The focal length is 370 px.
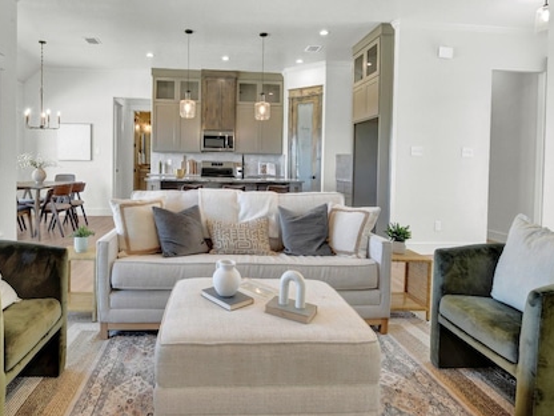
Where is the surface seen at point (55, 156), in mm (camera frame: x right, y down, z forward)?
(-4321, -996, 6618)

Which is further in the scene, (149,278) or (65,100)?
(65,100)

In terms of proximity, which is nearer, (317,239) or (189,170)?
(317,239)

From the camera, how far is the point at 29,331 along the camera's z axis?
61.0 inches

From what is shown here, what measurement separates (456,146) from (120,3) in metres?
4.38

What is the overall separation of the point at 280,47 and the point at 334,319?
195 inches

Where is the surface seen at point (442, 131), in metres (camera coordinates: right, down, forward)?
(2.02, -0.98, 4.81)

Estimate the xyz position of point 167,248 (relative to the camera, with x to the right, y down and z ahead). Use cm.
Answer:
(-77, 27, 251)

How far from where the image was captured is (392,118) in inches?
185

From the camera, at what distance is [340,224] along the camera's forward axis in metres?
2.84

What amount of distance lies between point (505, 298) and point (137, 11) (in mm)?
4362

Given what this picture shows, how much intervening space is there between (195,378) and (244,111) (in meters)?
6.13

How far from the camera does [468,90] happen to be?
482 cm

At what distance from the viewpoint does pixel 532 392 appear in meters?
1.68

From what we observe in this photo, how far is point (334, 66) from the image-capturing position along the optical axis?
6496mm

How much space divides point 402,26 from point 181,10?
106 inches

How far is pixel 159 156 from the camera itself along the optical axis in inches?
279

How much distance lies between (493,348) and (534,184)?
4.44 metres

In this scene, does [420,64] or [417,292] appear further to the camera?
[420,64]

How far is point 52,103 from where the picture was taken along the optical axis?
6.51m

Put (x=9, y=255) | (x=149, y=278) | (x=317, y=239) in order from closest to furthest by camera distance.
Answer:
1. (x=9, y=255)
2. (x=149, y=278)
3. (x=317, y=239)

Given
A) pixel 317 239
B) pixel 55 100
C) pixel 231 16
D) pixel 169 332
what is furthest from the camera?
pixel 55 100

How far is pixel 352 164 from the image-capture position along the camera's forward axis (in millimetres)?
5751
